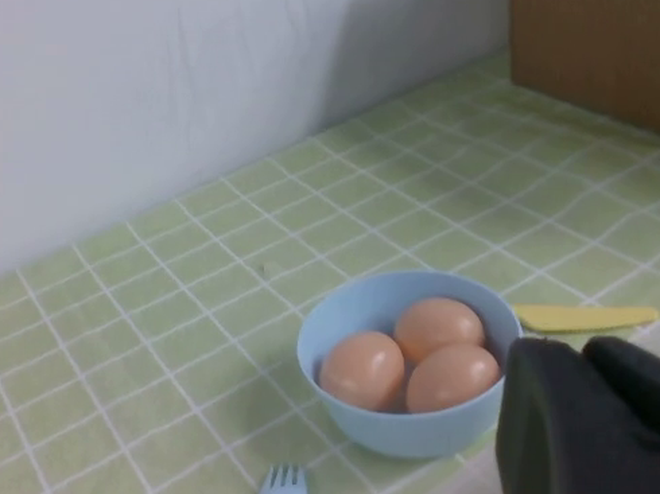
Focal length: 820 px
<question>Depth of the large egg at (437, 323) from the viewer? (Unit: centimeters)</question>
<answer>47.1 cm.</answer>
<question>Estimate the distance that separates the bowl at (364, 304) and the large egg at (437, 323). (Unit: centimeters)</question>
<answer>5.2 cm.</answer>
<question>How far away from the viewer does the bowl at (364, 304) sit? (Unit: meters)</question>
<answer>0.506 m.</answer>
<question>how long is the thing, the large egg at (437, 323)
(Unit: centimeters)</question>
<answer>4.9 cm.</answer>
